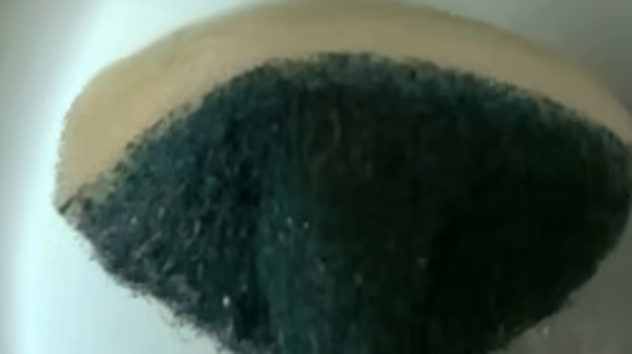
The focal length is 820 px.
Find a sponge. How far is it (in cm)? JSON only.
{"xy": [345, 178], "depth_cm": 7.8}
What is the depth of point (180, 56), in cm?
9.2
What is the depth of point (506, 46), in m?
0.101
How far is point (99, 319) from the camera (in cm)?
9.5
